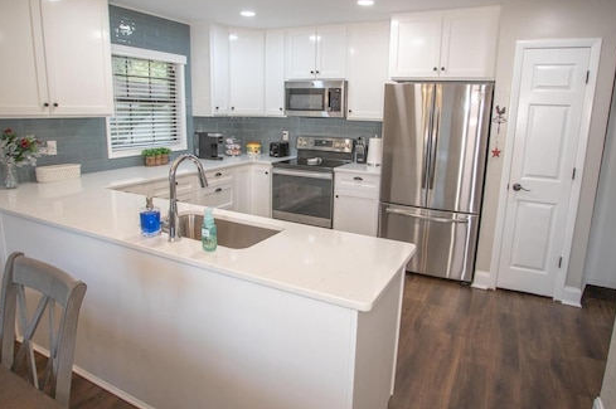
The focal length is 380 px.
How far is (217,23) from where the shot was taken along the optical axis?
13.4 feet

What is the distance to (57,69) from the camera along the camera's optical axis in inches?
109

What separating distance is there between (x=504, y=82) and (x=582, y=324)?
6.38 feet

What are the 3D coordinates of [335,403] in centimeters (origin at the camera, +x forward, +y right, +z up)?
(140, 10, -70)

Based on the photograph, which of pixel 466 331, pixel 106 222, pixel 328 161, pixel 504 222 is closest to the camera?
pixel 106 222

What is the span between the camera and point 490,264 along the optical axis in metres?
3.34

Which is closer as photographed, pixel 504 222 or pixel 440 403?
pixel 440 403

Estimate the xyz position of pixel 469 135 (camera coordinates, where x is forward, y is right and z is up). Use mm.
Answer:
(3150, 1362, 588)

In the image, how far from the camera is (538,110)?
2.95 meters

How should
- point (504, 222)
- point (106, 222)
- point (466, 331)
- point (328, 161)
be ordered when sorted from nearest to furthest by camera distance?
point (106, 222)
point (466, 331)
point (504, 222)
point (328, 161)

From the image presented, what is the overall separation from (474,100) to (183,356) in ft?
9.22

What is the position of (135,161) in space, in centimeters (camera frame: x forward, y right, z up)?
(381, -171, 43)

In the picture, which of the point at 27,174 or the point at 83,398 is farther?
the point at 27,174

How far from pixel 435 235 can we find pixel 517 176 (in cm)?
85

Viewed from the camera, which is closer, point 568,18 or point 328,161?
point 568,18

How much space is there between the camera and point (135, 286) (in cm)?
182

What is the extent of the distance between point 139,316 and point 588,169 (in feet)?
10.7

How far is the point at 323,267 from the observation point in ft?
4.93

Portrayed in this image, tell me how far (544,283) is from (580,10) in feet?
7.11

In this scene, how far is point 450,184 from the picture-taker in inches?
130

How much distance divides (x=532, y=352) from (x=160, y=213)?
244 centimetres

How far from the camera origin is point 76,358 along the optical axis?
2.23m

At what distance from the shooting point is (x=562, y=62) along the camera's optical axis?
111 inches
